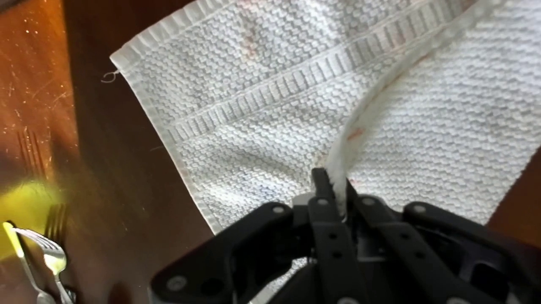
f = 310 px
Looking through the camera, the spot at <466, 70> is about 16 centimetres away.
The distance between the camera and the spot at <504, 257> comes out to 9 centimetres.
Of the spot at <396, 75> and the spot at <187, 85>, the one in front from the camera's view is the spot at <396, 75>.
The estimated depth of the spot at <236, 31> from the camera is 18 centimetres.
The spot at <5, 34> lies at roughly 23 centimetres from the camera.
